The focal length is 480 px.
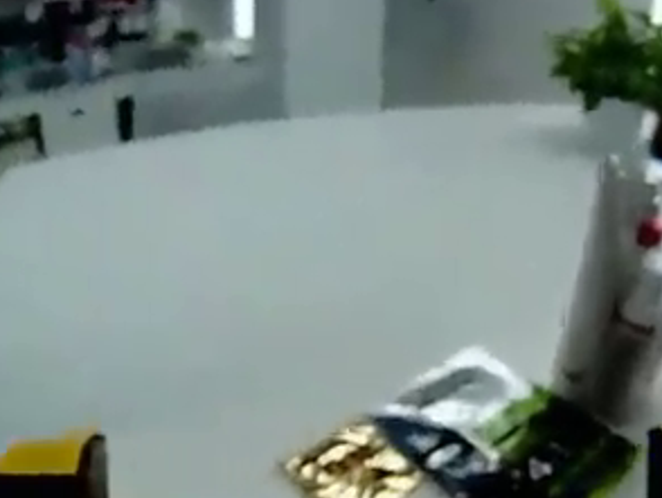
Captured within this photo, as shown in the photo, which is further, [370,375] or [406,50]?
[406,50]

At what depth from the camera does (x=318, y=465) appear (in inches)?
10.67

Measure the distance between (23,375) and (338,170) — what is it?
589 millimetres

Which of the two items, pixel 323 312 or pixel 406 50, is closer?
pixel 323 312

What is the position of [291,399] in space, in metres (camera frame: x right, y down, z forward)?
(-0.028, 0.105, 0.324)

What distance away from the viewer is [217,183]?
745 millimetres

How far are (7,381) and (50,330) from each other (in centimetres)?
7.6

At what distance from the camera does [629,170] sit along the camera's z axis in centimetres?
22.9

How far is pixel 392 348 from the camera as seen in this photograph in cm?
37.3

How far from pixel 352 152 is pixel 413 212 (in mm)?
314

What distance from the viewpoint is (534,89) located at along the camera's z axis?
8.410 feet

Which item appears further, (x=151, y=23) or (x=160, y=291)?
(x=151, y=23)

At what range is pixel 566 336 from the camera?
283 millimetres

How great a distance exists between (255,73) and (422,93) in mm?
2337

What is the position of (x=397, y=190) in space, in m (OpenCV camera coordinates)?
(0.099, -0.087, 0.704)

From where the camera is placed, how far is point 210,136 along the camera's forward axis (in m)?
1.05

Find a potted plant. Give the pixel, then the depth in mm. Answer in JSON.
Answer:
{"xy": [624, 61], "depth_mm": 872}

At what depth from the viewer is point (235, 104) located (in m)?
1.28
